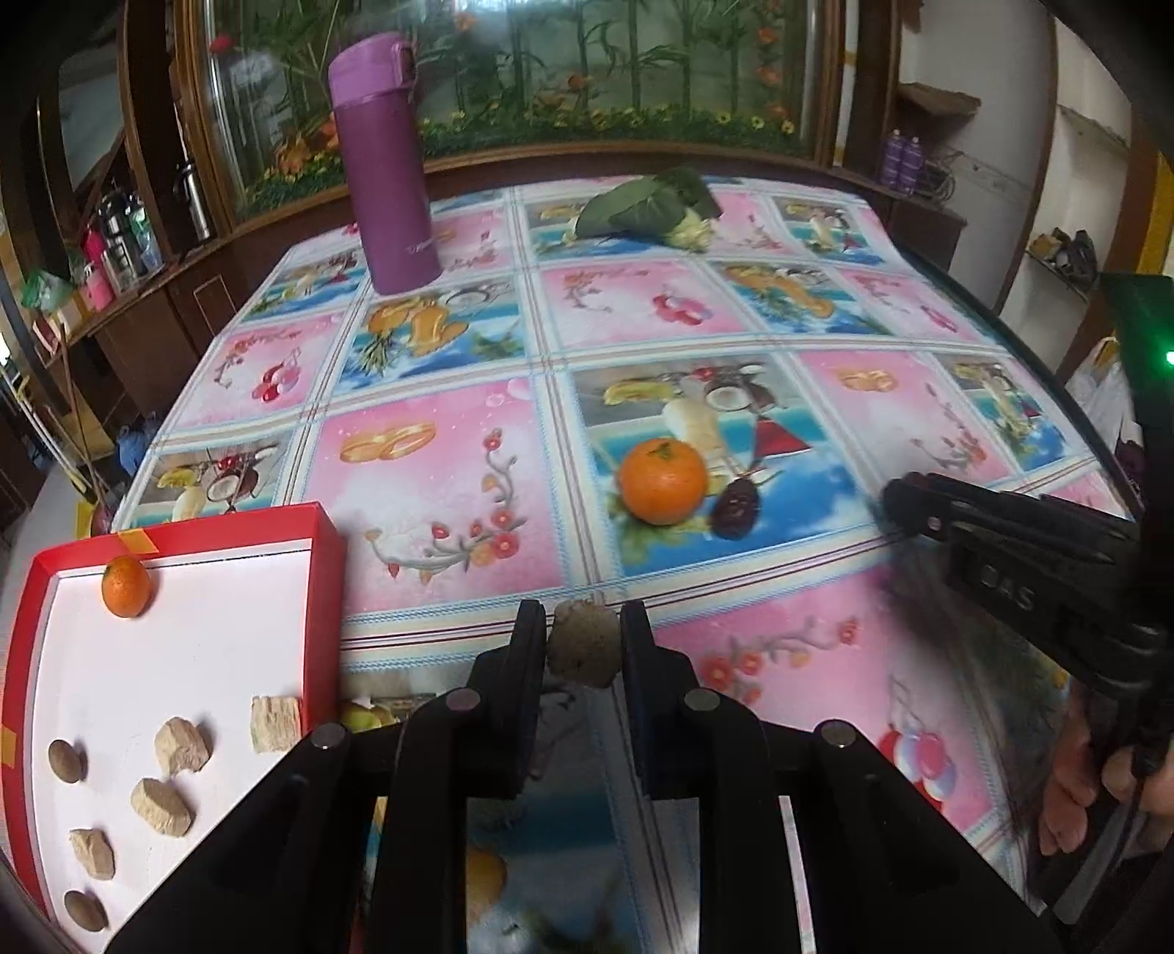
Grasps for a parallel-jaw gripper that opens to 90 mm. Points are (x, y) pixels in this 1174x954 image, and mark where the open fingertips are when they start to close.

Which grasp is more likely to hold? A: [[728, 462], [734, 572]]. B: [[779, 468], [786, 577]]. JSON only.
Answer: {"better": "A", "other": "misses"}

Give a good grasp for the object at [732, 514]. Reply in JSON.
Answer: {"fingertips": [[726, 565], [746, 470]]}

